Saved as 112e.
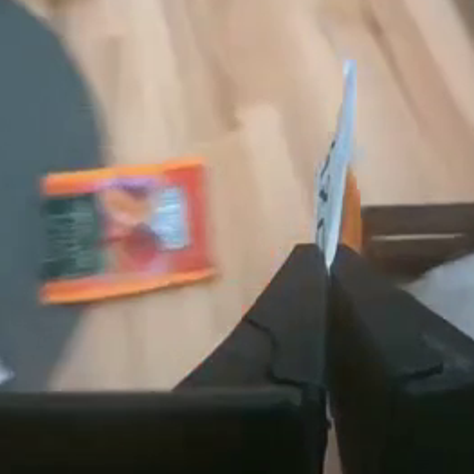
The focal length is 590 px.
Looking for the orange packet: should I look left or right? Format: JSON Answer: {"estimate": "left"}
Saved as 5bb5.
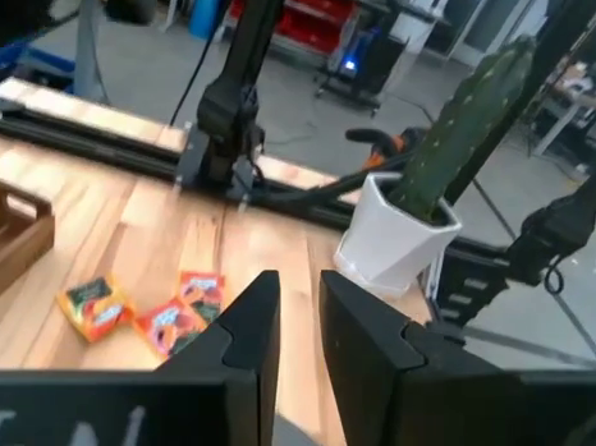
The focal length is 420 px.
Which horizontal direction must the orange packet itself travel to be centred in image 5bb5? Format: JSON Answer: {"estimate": "right"}
